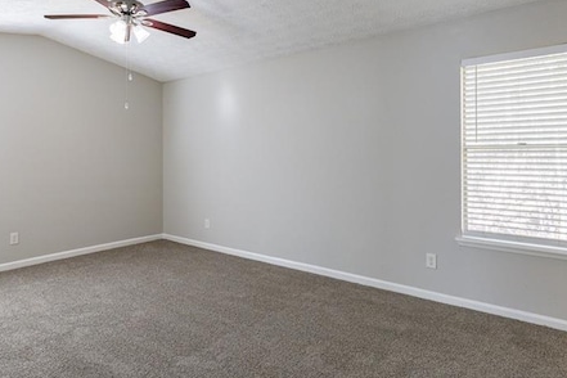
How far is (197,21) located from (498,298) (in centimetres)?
359

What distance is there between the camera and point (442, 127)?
3.77m

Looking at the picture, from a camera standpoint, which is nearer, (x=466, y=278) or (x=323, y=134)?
(x=466, y=278)

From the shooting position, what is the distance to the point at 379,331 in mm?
3208

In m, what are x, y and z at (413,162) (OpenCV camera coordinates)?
(1.17, -0.25, 3.94)

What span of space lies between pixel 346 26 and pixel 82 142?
139 inches

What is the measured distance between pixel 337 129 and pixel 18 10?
10.9ft

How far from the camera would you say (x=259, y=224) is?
5.15 metres

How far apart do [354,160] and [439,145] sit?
0.83 m

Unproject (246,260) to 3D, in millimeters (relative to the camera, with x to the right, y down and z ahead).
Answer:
(-476, 875, 5162)

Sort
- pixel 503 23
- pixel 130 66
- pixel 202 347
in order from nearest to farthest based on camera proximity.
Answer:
pixel 202 347, pixel 503 23, pixel 130 66

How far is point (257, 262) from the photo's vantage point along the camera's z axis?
505 centimetres

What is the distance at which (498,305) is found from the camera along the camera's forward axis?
3609 mm

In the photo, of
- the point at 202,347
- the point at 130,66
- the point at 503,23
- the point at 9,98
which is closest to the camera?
the point at 202,347

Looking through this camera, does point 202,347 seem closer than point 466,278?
Yes

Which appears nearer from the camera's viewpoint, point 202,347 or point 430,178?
point 202,347

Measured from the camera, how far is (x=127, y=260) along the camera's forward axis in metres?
4.98

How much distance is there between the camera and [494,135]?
3.56 meters

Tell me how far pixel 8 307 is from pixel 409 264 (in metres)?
3.59

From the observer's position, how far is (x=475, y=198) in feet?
12.1

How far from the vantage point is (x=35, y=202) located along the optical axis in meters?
4.68

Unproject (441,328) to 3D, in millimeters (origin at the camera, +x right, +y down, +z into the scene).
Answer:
(1157, 1028, 3290)

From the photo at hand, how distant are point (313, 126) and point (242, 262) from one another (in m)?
1.83
